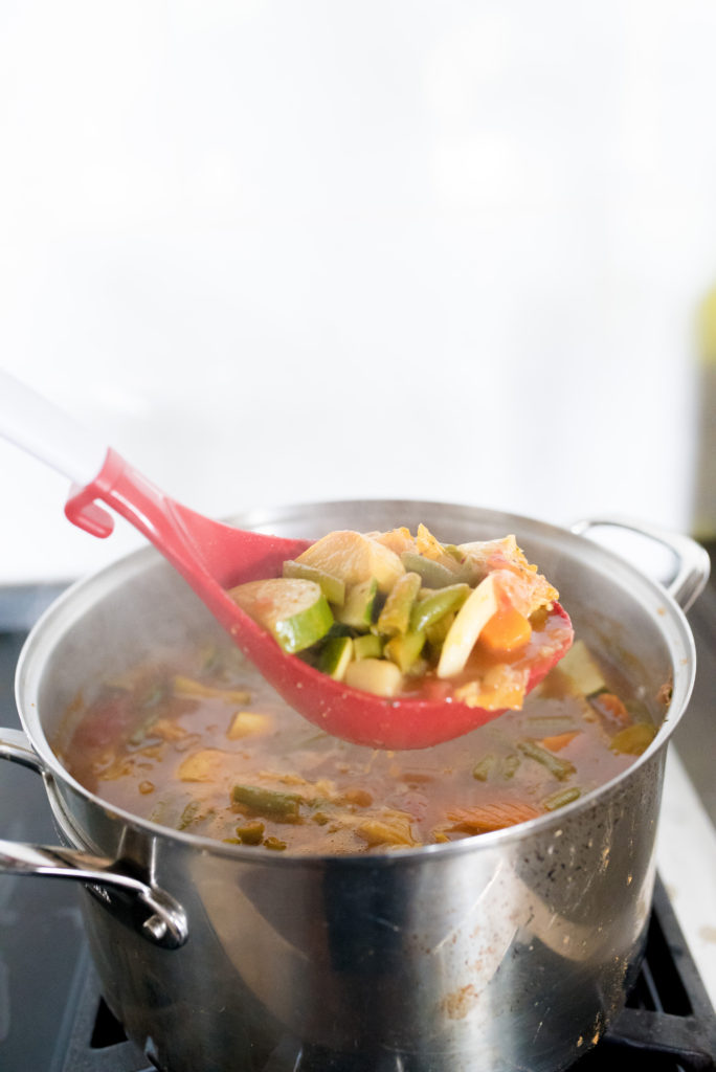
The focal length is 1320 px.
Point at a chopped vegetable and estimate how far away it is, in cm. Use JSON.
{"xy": [354, 559], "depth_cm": 47.7}
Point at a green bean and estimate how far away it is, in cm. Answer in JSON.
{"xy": [268, 802], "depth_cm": 49.9}
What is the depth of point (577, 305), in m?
0.679
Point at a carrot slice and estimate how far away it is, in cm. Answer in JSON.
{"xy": [491, 816], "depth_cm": 49.5}
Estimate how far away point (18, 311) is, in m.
0.676
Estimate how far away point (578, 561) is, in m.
0.545
